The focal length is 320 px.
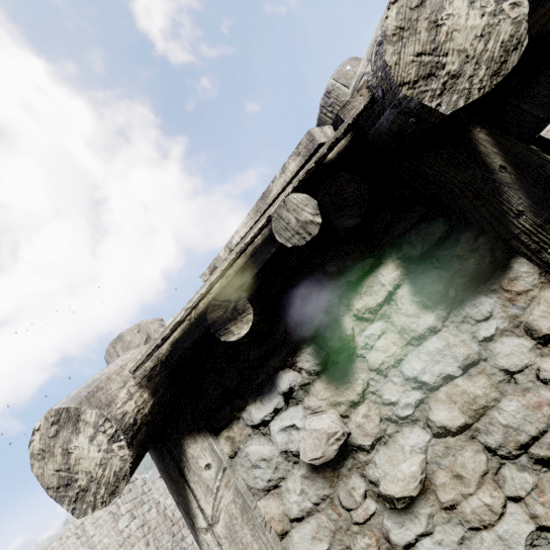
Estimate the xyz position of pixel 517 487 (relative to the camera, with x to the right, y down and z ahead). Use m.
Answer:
(1.16, 1.03, 1.53)

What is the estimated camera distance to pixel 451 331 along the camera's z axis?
1801 millimetres

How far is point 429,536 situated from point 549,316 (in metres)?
1.27

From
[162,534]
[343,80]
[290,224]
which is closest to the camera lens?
[290,224]

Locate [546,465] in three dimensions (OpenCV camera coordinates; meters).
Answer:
(1.29, 0.91, 1.51)

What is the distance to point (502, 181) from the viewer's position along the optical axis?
5.69 feet

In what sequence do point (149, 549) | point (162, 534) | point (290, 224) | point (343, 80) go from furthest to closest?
point (162, 534)
point (149, 549)
point (343, 80)
point (290, 224)

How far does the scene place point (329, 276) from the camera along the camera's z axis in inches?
83.6

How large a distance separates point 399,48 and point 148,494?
20.5m

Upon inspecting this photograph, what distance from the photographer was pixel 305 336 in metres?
2.09

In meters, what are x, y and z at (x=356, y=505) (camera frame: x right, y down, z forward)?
(0.45, 1.29, 1.74)

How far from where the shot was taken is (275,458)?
1957 millimetres

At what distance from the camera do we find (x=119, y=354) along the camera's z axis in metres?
2.40

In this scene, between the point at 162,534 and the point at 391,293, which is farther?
the point at 162,534

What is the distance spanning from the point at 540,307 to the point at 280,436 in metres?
1.60

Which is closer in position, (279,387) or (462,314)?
(462,314)

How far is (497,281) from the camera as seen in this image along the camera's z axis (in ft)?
5.83

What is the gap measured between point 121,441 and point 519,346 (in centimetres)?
205

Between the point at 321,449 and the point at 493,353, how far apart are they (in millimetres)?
1056

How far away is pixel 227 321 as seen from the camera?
1.89 meters

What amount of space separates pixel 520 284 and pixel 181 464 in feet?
7.33

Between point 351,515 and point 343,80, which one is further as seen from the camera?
point 343,80

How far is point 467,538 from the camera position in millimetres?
1535
